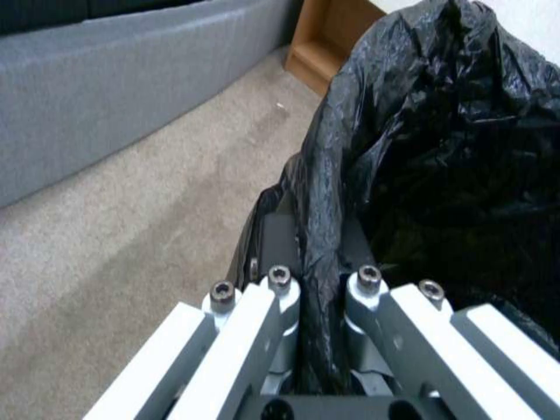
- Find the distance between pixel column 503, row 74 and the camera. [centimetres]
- roughly 15.8 cm
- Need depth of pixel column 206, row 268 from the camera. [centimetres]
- roughly 49.5 cm
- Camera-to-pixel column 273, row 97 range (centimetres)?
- roughly 89.0 cm
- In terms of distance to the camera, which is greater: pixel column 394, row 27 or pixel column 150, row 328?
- pixel column 150, row 328
